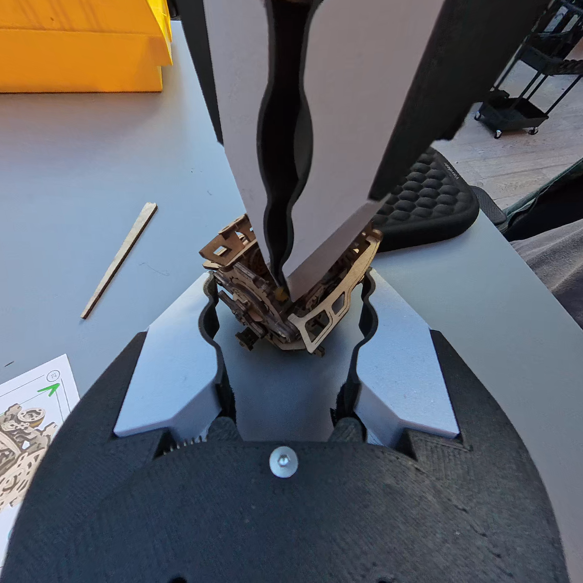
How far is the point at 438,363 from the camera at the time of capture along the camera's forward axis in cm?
7.5

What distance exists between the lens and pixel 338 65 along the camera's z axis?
52 millimetres

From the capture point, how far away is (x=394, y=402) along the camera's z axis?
65mm

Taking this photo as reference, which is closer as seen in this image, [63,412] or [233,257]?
[233,257]

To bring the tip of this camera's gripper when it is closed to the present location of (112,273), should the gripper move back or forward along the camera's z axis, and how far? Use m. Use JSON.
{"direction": "forward", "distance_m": 0.021}

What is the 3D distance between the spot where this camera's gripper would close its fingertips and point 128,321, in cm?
11.2

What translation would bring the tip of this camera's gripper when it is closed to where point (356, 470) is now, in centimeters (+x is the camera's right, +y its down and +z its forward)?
(1.3, 5.0, -10.4)

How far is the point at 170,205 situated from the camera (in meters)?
0.209

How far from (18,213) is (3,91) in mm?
180

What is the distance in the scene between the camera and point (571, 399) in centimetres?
16.7

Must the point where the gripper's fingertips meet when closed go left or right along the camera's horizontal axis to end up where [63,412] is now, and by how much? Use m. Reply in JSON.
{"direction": "left", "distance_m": 0.124}

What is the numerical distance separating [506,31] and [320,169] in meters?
0.039

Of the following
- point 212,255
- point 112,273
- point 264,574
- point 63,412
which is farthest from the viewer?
point 112,273

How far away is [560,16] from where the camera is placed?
1538mm

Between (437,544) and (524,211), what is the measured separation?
681 millimetres

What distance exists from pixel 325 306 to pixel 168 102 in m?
0.317

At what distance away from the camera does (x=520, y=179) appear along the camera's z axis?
1.492 metres

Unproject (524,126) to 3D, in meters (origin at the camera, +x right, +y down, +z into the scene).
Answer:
(1.592, -1.128, 1.671)

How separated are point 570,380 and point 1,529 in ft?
1.103

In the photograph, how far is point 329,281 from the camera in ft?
0.404

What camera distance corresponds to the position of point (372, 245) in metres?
0.133

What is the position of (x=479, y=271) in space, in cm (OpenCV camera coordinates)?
(16.2, -1.7, 21.1)

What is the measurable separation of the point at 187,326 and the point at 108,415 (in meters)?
0.035

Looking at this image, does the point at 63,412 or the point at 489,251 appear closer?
the point at 63,412

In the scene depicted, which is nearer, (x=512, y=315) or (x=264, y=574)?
(x=264, y=574)

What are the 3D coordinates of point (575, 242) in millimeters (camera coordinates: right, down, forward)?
(270, -46, 232)

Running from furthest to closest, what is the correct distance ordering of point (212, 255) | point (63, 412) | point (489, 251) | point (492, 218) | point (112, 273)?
point (492, 218) → point (489, 251) → point (112, 273) → point (63, 412) → point (212, 255)
